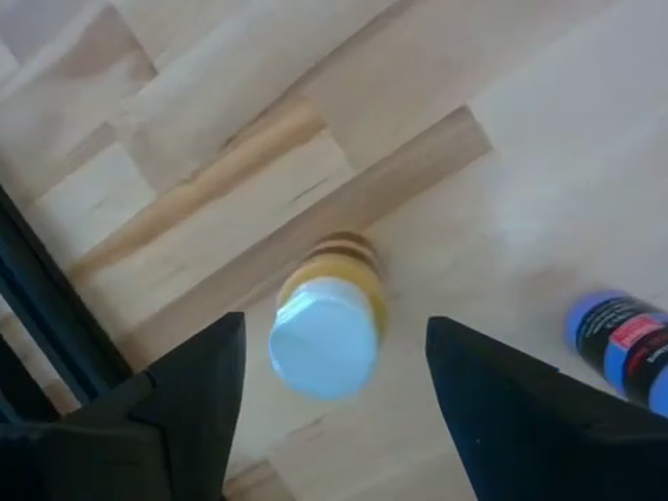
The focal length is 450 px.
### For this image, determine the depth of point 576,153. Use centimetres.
about 19.2 centimetres

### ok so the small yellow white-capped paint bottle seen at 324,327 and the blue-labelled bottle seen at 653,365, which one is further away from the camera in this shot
the blue-labelled bottle

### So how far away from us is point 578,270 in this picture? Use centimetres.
about 20.0 centimetres

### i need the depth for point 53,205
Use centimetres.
about 21.0 centimetres

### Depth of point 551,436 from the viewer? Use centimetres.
about 6.6 centimetres

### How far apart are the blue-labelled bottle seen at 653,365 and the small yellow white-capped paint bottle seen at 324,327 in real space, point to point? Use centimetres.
about 11.0 centimetres

